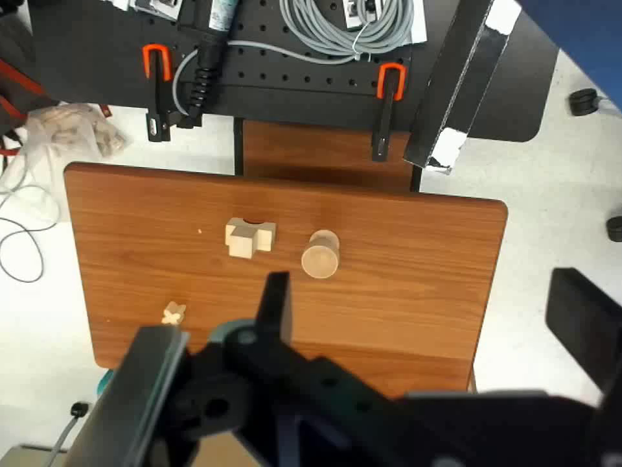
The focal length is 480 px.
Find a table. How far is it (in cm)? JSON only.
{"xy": [392, 259], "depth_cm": 64.5}
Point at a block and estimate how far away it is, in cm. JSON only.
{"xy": [265, 235], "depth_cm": 61.0}
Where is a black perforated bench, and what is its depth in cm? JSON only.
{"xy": [297, 80], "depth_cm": 54.1}
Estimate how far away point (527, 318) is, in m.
1.537
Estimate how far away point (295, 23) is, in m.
0.525
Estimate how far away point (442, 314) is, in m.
0.672
